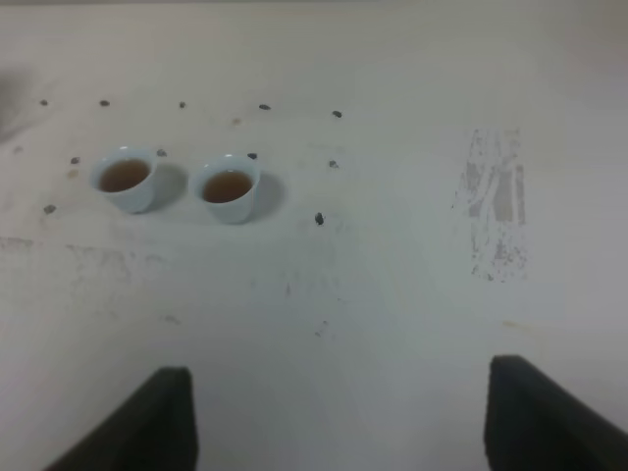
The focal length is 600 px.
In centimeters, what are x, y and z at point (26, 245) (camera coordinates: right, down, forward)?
(-23.7, 0.7, 49.5)

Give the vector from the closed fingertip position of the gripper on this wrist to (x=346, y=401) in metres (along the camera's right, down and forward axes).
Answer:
(0.017, 0.077, 0.266)

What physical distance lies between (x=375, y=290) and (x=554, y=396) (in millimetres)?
331

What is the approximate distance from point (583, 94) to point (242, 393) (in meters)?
0.411

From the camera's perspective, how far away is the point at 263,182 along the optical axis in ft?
1.711

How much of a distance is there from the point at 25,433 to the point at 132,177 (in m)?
0.211

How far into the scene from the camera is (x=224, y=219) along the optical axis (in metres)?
0.483

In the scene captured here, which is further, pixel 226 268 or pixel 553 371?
pixel 226 268

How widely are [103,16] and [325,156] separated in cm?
37.0

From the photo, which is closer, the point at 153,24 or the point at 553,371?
the point at 553,371

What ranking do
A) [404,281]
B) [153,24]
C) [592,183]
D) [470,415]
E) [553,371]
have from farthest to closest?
[153,24] > [592,183] > [404,281] > [470,415] > [553,371]

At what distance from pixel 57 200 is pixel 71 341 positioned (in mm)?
151

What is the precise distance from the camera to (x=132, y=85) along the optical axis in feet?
2.053

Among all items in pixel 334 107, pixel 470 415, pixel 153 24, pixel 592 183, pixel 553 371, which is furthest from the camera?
pixel 153 24

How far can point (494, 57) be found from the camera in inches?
23.81

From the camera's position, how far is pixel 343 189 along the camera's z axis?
1.664 feet

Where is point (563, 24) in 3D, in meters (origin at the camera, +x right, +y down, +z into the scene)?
(0.258, -0.222, 0.630)

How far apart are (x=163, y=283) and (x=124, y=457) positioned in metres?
0.366

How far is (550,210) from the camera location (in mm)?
473

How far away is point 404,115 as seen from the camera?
56.1 centimetres

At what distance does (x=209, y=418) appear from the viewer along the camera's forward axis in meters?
0.387

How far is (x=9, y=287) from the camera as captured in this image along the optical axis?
1.540 feet

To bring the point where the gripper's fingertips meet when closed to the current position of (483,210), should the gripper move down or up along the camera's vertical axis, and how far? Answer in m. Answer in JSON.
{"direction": "up", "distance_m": 0.051}

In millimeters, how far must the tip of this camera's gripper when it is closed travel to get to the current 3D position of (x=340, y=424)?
272

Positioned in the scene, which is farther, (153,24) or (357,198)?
(153,24)

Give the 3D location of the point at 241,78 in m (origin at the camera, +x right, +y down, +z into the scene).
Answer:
(-0.076, -0.162, 0.618)

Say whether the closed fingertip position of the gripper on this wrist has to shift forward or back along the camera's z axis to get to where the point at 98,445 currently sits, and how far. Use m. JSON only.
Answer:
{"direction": "back", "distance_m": 0.026}
